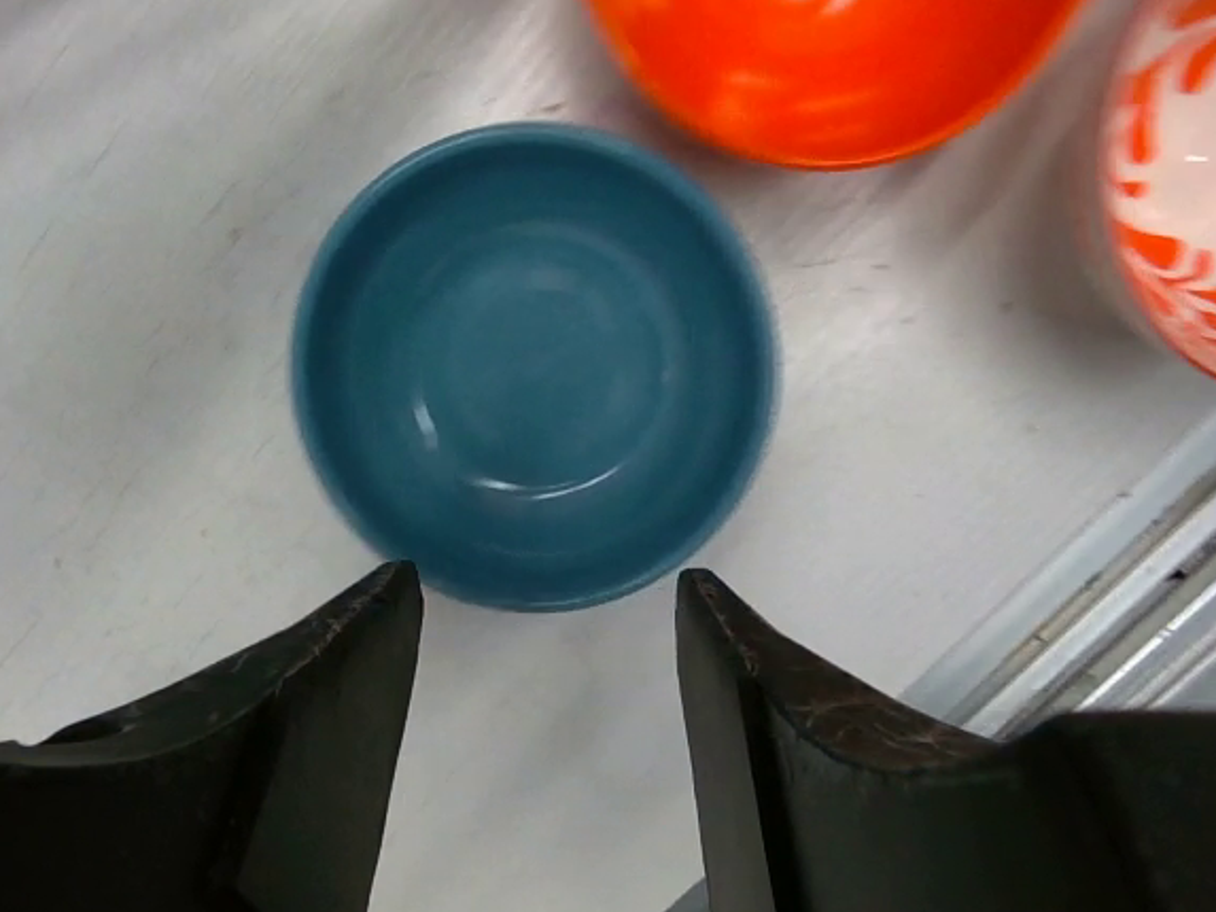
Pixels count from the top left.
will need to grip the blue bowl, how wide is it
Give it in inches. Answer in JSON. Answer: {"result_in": 4.6}
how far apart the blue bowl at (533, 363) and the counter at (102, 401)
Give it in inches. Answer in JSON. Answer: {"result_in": 5.0}
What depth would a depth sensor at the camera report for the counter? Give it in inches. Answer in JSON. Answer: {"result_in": 9.5}
